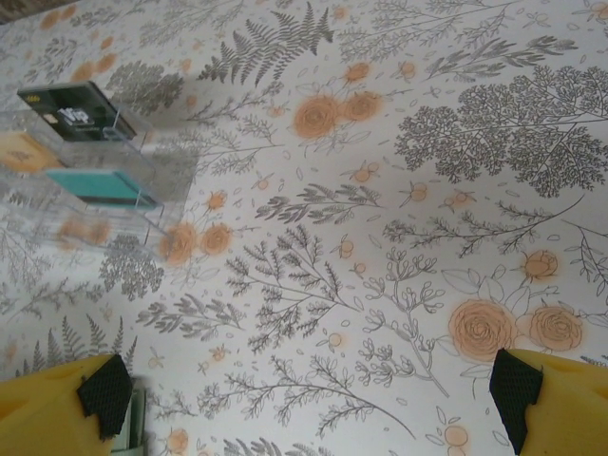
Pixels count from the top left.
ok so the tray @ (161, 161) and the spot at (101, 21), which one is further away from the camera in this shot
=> The spot at (101, 21), I'd say.
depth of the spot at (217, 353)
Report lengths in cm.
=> The spot at (217, 353) sits about 29.3 cm away.
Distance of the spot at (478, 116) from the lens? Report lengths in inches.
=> Estimated at 11.2 in.
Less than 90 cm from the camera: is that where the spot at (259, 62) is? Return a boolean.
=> true
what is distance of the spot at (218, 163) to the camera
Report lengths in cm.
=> That's 35.9 cm.
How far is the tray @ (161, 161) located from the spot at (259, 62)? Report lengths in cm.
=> 14.6 cm or so.
